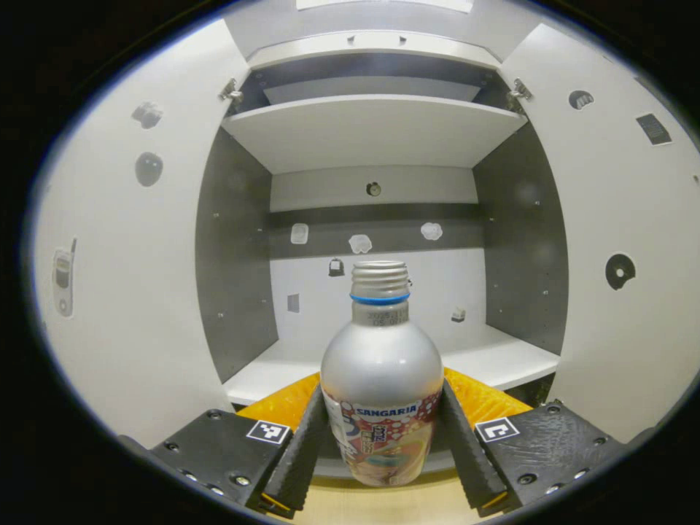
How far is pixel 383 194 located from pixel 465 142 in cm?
21.7

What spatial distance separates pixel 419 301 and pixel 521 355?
254mm

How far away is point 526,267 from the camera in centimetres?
31.3

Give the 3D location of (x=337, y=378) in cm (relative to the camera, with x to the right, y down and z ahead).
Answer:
(-0.7, 5.3, 8.3)

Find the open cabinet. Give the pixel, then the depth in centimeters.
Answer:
[371, 131], 34.4 centimeters

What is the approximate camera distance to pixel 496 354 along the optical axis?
29.5cm

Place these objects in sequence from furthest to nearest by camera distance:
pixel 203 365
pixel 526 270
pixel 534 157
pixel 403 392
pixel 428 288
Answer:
pixel 428 288 → pixel 526 270 → pixel 534 157 → pixel 203 365 → pixel 403 392

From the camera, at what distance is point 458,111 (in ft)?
0.85

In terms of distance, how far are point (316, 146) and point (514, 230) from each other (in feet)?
1.35

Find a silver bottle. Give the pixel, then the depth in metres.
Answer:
(381, 372), 0.077 metres

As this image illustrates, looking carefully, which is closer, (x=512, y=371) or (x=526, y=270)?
(x=512, y=371)

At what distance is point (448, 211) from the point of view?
1.556 feet

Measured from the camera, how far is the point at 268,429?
0.223 feet

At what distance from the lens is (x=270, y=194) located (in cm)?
49.6

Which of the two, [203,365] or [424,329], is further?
[424,329]

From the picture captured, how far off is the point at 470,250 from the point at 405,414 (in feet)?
1.58

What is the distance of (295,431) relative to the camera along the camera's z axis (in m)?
0.07

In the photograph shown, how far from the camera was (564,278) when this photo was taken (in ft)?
0.70

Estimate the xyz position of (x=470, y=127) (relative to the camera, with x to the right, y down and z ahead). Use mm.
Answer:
(196, -270, 298)
